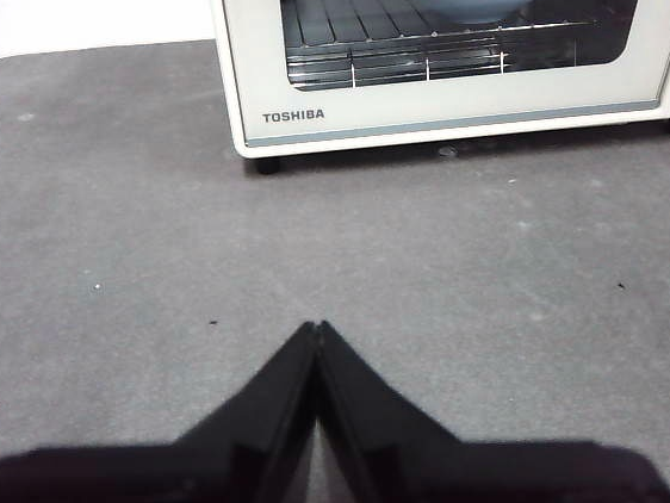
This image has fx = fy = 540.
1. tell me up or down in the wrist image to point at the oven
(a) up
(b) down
a
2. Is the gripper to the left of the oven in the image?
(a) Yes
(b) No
a
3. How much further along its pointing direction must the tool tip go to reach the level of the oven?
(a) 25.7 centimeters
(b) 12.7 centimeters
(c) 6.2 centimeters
a
